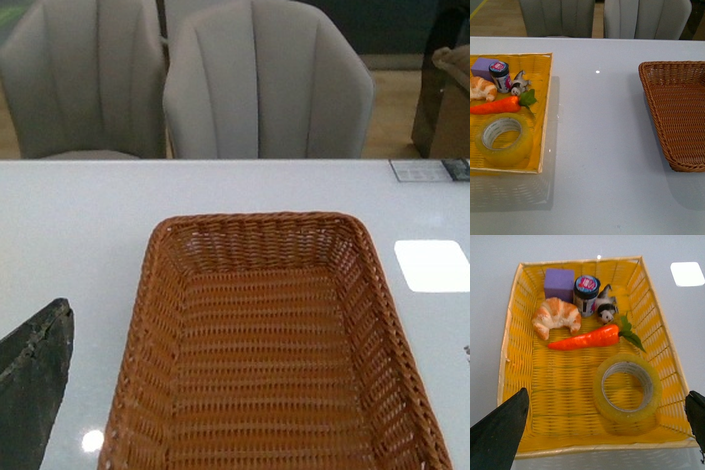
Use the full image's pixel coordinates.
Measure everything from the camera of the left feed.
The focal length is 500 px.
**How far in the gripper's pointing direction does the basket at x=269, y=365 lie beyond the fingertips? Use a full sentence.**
The forward distance from the fingertips along the tool axis to the basket at x=269, y=365 is 258 mm.

